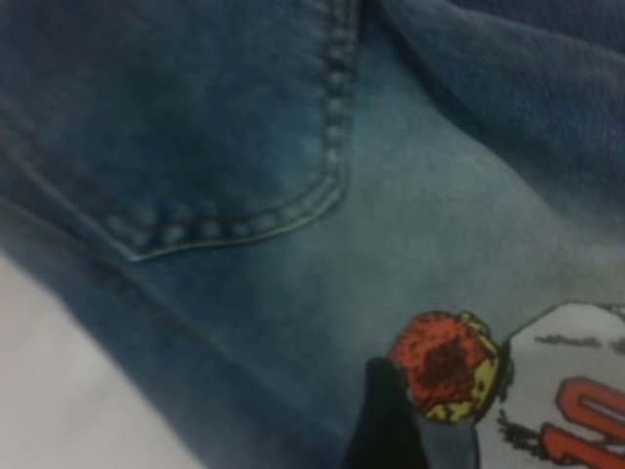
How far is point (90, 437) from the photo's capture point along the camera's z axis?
179 millimetres

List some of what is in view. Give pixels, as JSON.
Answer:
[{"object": "back pocket stitching", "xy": [245, 220]}]

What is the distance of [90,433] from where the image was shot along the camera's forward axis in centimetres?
17.9

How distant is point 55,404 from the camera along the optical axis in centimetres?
18.5

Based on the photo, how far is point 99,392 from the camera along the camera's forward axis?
7.20 inches

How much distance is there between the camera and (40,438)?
0.182 meters

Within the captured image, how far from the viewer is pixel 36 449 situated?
0.181m
